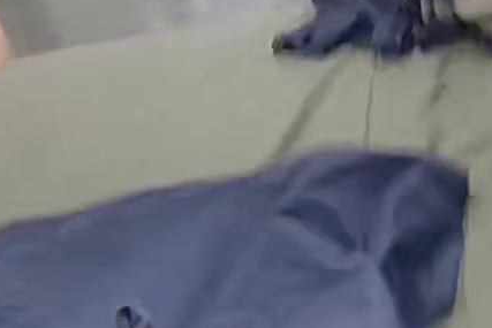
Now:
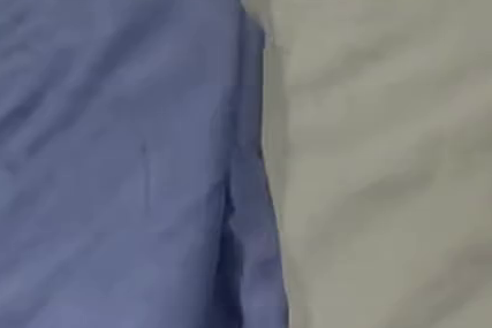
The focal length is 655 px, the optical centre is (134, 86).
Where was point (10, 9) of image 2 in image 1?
out of view
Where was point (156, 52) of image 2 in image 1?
out of view
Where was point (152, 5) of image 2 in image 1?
out of view
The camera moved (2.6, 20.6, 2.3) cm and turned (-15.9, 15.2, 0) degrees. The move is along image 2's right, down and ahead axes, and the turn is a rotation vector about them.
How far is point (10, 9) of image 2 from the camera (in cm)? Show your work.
Same point in image 1: out of view, so can't triangulate
Depth by eye ≈ 38.0 cm
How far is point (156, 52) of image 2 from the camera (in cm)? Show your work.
Same point in image 1: out of view, so can't triangulate
Depth by eye ≈ 31.6 cm
